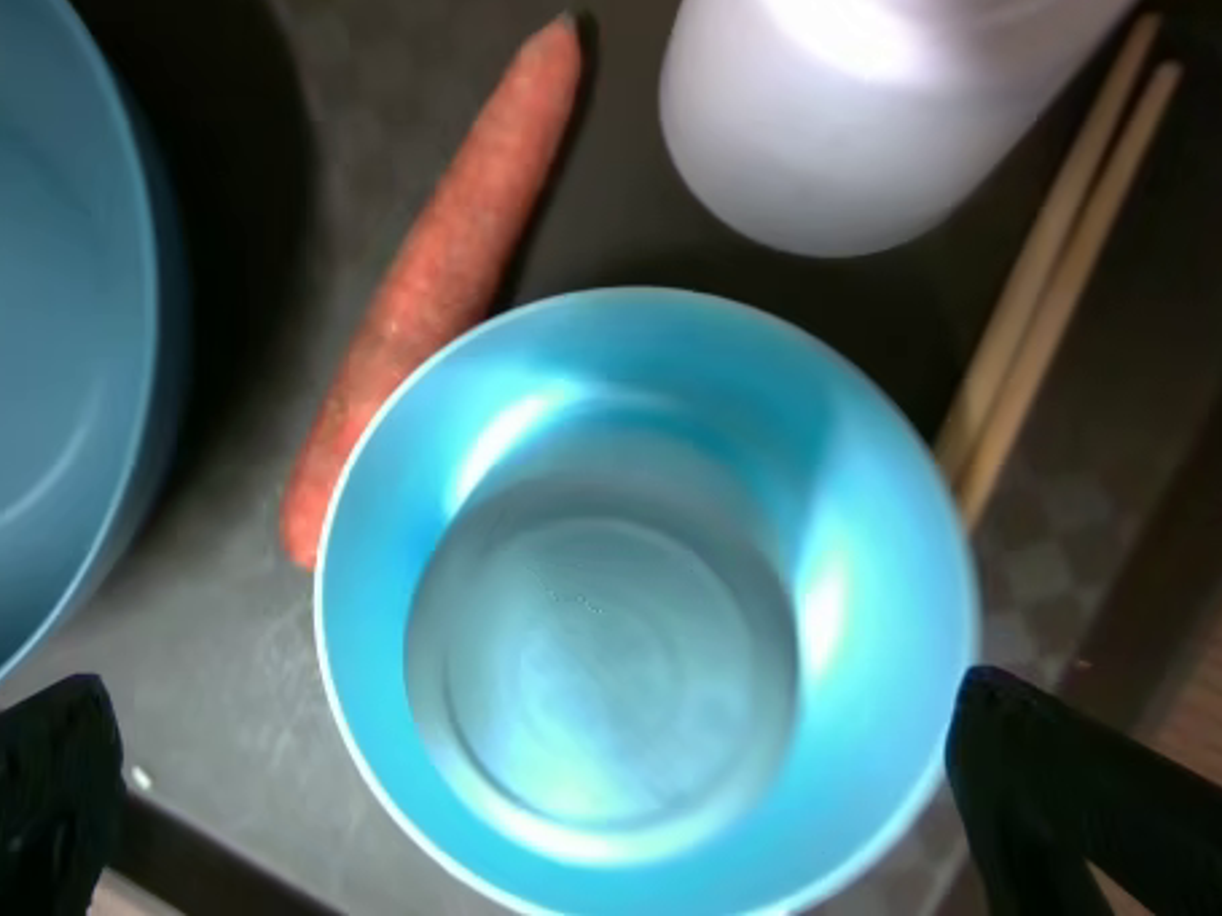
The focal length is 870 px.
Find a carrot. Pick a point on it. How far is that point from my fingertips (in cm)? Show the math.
Where the fingertips would meet: at (511, 748), depth ≈ 9.5 cm
Carrot: at (447, 269), depth ≈ 19.0 cm
Forward = object depth − fingertip depth = 19.0 − 9.5 = 9.5 cm
Right of the fingertips ≈ -1.4 cm
Down from the fingertips ≈ -6.9 cm
Straight-line distance = √(forward² + right² + down²) = √(9.5² + (-1.4)² + (-6.9)²) = 11.8 cm
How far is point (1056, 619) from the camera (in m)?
0.192
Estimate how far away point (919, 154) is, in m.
0.135
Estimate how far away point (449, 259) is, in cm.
19.0
